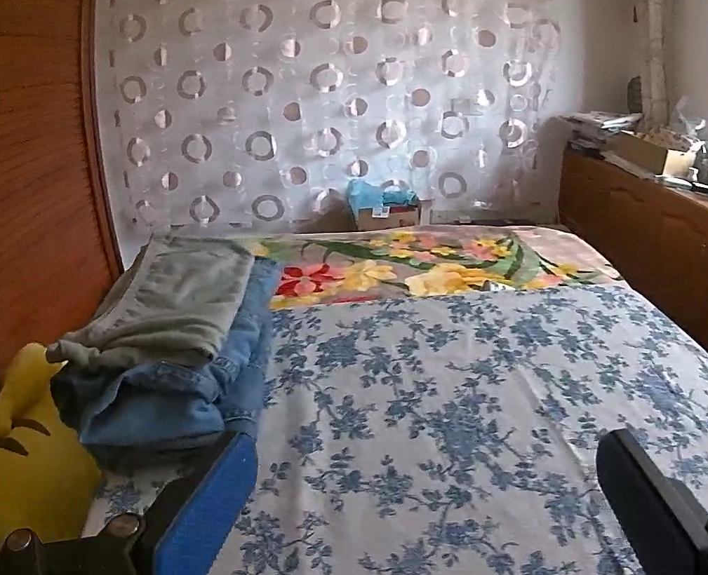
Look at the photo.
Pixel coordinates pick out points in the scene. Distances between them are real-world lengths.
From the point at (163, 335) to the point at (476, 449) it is 263 mm.
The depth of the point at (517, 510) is 267 mm.
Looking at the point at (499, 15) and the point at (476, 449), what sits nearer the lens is the point at (476, 449).
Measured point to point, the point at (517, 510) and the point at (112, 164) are 2298 mm apart.
